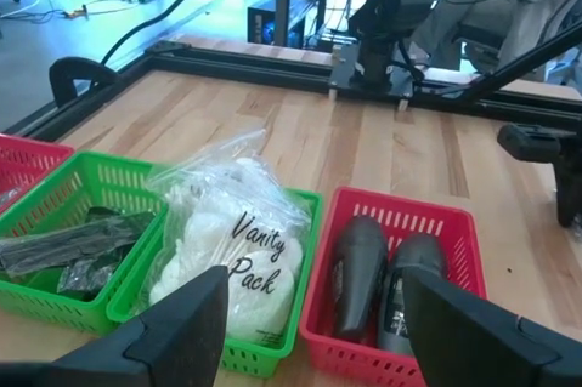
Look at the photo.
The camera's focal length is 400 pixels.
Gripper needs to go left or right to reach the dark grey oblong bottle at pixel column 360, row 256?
The dark grey oblong bottle at pixel column 360, row 256 lies to the gripper's right.
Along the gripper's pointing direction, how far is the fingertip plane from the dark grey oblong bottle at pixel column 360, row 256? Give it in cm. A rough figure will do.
The axial distance from the jaws to the dark grey oblong bottle at pixel column 360, row 256 is 17 cm.
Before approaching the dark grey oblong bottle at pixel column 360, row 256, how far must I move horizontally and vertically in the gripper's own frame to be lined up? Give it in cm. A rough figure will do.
To center the dark grey oblong bottle at pixel column 360, row 256 on the tool axis, the gripper moves 5 cm to the right and 8 cm down.
